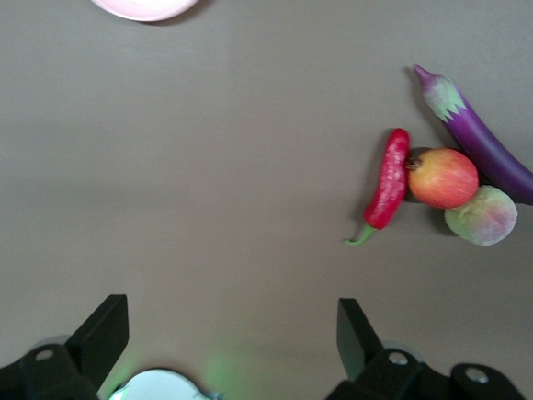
From the camera's viewpoint, should the red chili pepper near (392, 188) be moved right or left to close the sideways gap to the purple eggplant near (503, 169)?
A: left
B: right
=> B
If a tool sweeps the red chili pepper near (392, 188) leftward in the camera image, does the red chili pepper near (392, 188) get closer to the purple eggplant near (503, 169)?
A: no
B: yes
=> A
If the camera had to dodge the red apple near (443, 178), which way should it dodge, right or left?
A: right
B: left
=> B
